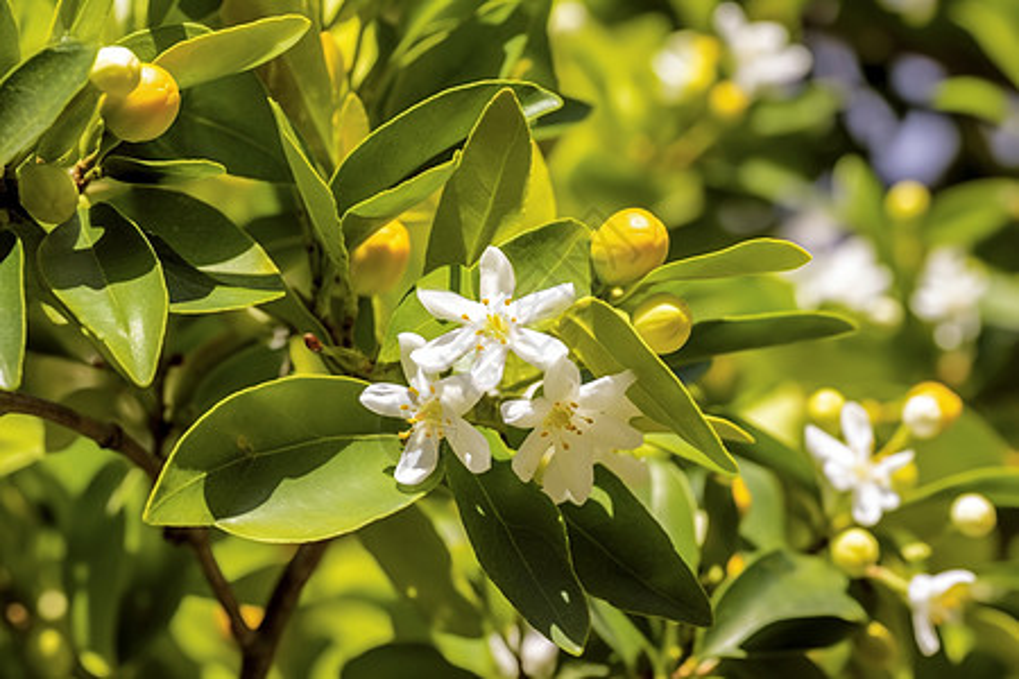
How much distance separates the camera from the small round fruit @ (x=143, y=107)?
14.1 inches.
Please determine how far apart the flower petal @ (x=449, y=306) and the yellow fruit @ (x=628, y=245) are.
1.5 inches.
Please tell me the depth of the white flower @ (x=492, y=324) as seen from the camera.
14.0 inches.
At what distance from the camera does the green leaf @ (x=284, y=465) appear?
14.3 inches.
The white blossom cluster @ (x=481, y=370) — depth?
14.1 inches.
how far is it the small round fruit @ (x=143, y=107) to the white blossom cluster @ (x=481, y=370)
3.1 inches.
